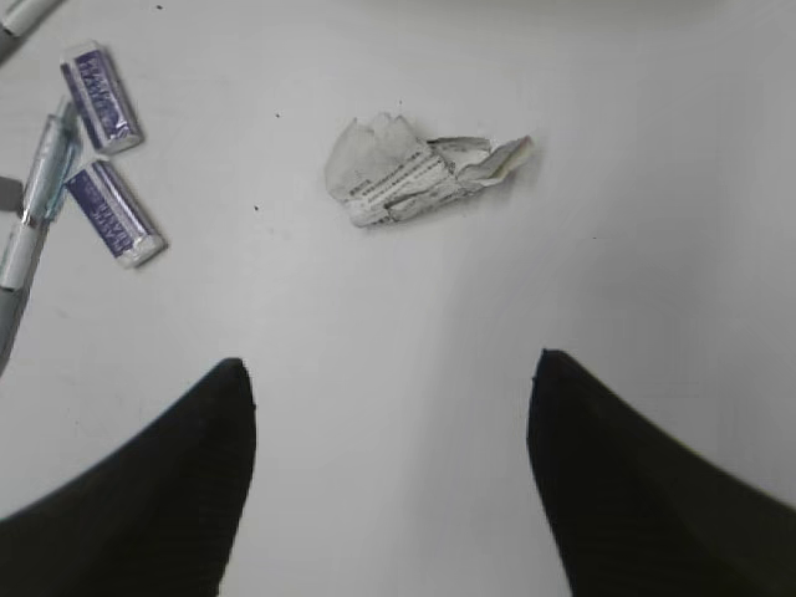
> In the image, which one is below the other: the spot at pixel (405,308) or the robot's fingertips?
the robot's fingertips
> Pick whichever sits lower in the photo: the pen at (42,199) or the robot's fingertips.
the robot's fingertips
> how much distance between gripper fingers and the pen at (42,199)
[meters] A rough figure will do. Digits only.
0.25
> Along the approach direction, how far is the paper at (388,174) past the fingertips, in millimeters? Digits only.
168
